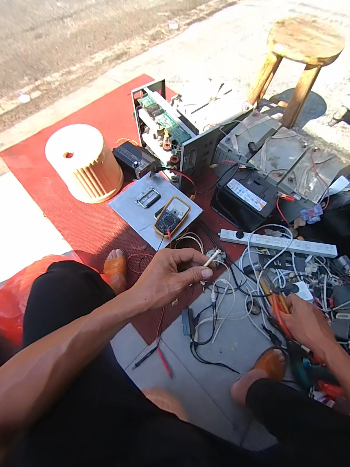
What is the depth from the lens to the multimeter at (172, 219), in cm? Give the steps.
Edge pixels: (183, 200), (158, 233)
Actual size across the view ≈ 16.8 cm
Apparent size = √((183 - 158)² + (233 - 200)²) = 41 px
Focal length ≈ 190 px
Distance = focal length × actual size / apparent size = 190 × 16.8 / 41 = 77.9 cm
